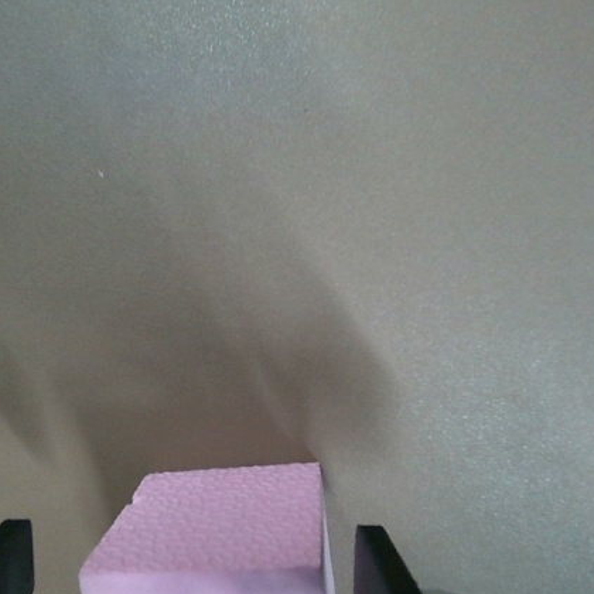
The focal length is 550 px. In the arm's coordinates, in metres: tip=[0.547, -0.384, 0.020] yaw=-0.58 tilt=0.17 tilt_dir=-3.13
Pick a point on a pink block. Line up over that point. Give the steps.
Pink block: at (204, 580)
Going straight down, the gripper lands at: (194, 552)
Error right in the image ≈ 0.009 m
Error up in the image ≈ 0.013 m, after correcting for the viewing angle (in raw pixels, the point is below the landing spot)
Image right, in the arm's axes = (cos(yaw), sin(yaw)) = (cos(-0.58), sin(-0.58)) = (0.836, -0.548)
Image up, in the arm's axes = (-sin(yaw), cos(yaw)) = (0.548, 0.836)
Move = error right × image right + error up × image up = 0.009 × (0.836, -0.548) + 0.013 × (0.548, 0.836) = (0.015, 0.006) m
Goal = tip + move = (0.547, -0.384) + (0.015, 0.006) = (0.562, -0.378) m
Length of the move = √(0.015² + 0.006²) = 0.016 m
Lined up before moving (within 0.02 m)? 0.016 < 0.02, so yes
